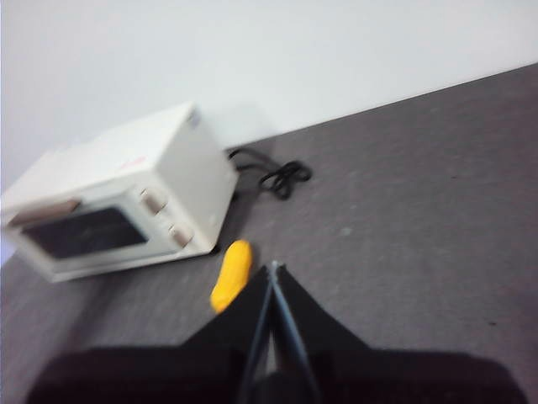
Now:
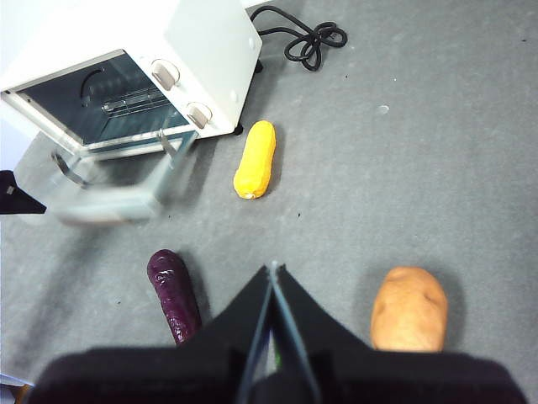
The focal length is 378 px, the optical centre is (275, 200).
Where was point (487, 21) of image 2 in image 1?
[424, 162]
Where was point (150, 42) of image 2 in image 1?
[144, 174]
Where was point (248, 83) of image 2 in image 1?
[226, 210]
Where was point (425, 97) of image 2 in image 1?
[380, 221]
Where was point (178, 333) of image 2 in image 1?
out of view
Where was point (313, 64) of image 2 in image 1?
[283, 194]
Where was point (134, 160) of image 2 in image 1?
[110, 280]
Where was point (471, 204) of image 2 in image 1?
[430, 315]
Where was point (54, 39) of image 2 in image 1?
[50, 169]
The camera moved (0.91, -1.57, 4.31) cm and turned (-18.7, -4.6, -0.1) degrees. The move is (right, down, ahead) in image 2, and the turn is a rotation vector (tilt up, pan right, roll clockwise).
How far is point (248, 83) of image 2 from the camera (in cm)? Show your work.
Match in image 1: (226, 210)
Lens distortion: small
Without the rotation = (226, 210) rotated by (18.7, 4.6, 0.1) degrees = (255, 83)
Shift in x = 255 - 248 = 7 px, too small to triangulate
Depth by eye ≈ 60.6 cm
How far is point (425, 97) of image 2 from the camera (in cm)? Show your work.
Match in image 1: (380, 221)
Lens distortion: small
Without the rotation = (380, 221) rotated by (18.7, 4.6, 0.1) degrees = (418, 94)
Shift in x = 418 - 425 = -7 px, too small to triangulate
Depth by eye ≈ 47.8 cm
